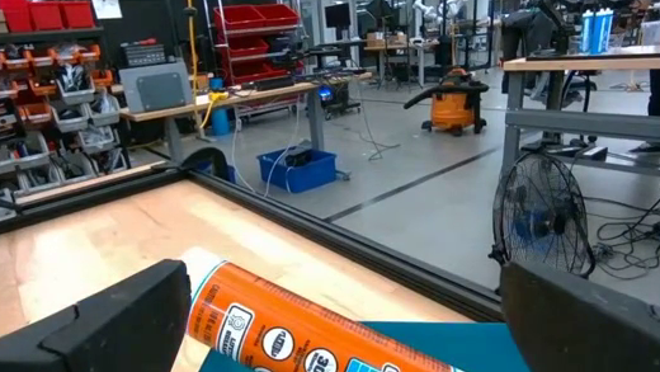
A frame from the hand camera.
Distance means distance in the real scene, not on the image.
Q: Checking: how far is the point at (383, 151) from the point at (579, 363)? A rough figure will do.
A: 3.6 m or so.
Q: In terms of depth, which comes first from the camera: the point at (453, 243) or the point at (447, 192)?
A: Pretty sure it's the point at (453, 243).
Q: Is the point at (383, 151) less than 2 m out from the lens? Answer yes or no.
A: No.
